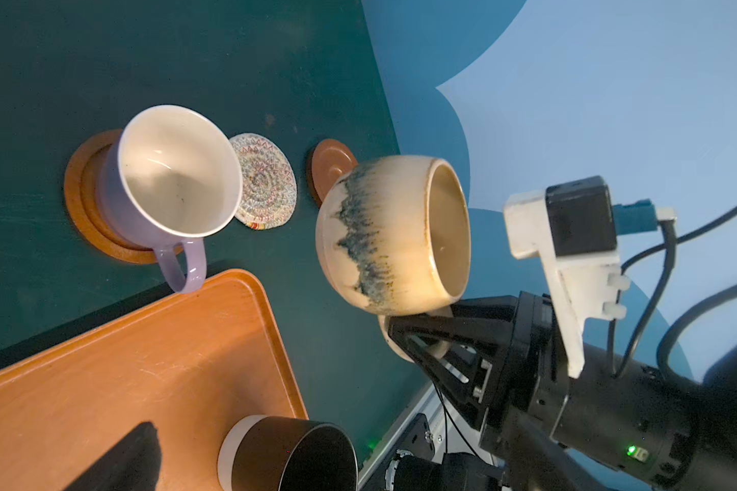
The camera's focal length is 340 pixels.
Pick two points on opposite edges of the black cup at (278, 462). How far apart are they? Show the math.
Physical size ≈ 12.2 cm
Opposite edges: (218, 462), (357, 462)
Size in the image = 357 - 218 = 139 px
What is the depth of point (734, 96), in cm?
40.7
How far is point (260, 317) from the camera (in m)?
0.36
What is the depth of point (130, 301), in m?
0.28
